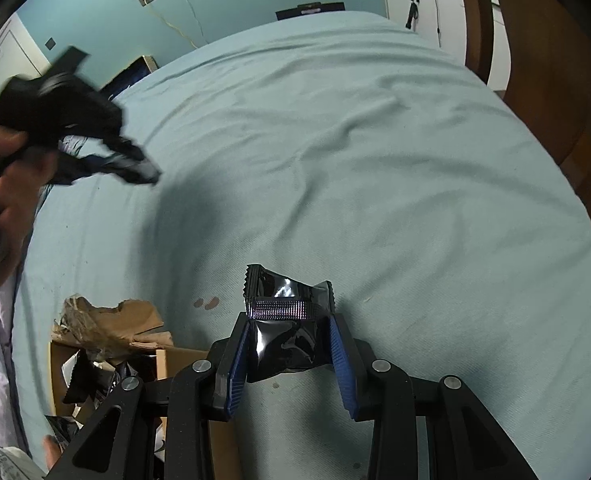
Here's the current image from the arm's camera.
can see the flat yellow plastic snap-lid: N
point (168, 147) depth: 31 centimetres
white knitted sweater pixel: Not in view
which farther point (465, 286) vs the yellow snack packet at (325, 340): Not found
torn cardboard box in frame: Y
